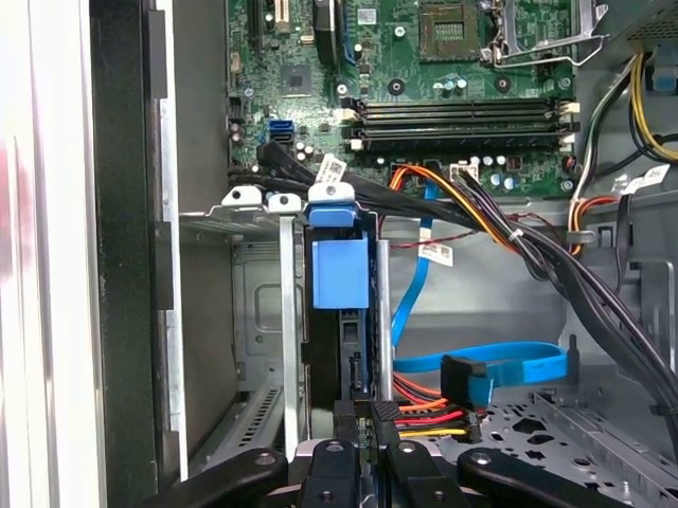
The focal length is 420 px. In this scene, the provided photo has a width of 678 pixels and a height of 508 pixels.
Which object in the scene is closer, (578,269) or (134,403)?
(134,403)

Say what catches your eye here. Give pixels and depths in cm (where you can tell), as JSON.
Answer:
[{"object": "metal drive cage", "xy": [265, 318], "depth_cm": 31.6}, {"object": "disk", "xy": [341, 318], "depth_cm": 16.5}, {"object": "flat blue data cable", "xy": [497, 366]}, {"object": "green motherboard", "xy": [424, 74], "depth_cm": 29.8}]

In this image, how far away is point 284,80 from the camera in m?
0.300

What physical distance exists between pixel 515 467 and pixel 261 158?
0.218m

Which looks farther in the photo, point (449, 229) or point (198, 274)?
point (449, 229)

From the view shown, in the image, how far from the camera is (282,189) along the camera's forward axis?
24.8cm

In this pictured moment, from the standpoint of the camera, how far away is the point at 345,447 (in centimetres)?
11.5

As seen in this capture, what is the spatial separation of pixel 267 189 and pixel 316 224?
4.40 inches

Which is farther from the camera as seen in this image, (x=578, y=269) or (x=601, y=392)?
(x=601, y=392)

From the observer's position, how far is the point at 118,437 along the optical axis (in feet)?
0.481

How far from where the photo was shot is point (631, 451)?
0.720ft

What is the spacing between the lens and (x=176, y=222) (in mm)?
152

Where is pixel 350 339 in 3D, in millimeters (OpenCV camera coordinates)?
(5, 32, 166)

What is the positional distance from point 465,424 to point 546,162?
20.8 centimetres

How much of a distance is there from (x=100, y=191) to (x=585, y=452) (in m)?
0.268

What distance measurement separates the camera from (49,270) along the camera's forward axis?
1.071ft

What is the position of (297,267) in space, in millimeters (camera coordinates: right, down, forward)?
(-16, 3, 167)

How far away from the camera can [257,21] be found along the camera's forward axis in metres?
0.294
